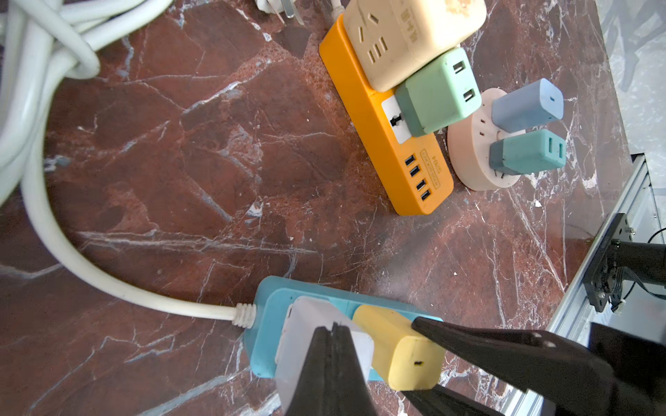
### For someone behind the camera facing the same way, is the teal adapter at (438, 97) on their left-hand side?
no

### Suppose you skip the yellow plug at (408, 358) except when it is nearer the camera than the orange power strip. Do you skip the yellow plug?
no

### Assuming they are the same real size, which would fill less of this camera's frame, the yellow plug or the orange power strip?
the orange power strip

